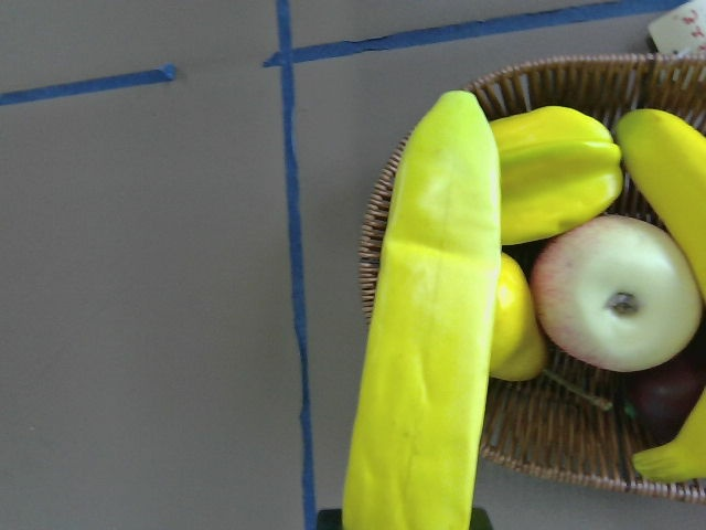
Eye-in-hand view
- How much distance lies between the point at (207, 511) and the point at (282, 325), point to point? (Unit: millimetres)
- 177 mm
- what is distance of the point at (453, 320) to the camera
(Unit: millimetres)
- 128 mm
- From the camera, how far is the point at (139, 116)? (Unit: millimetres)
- 437 mm
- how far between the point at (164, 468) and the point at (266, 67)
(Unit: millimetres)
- 348 mm
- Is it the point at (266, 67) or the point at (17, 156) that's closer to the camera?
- the point at (266, 67)
